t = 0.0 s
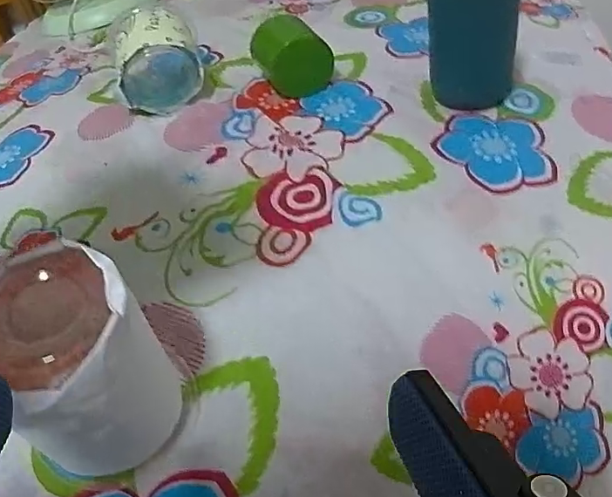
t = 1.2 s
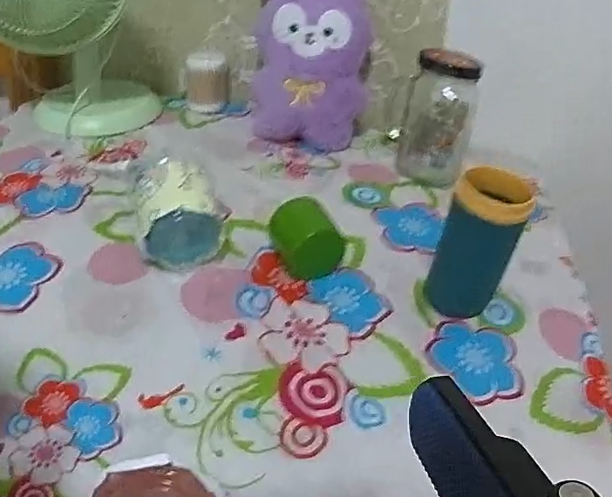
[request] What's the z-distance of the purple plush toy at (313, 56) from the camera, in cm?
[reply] 58.2 cm
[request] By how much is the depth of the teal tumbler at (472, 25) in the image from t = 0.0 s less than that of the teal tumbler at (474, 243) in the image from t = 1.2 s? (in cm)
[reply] 7.2 cm
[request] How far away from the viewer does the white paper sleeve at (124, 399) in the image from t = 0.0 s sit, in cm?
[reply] 16.9 cm
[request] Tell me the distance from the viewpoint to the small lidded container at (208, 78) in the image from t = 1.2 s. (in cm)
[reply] 66.5 cm
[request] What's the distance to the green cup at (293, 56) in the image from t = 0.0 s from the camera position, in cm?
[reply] 35.8 cm
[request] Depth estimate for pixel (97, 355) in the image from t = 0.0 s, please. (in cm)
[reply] 15.3 cm
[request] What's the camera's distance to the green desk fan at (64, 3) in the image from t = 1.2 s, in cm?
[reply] 48.1 cm
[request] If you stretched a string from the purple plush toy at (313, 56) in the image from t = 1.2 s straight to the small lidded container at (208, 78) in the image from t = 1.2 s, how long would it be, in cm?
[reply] 15.9 cm
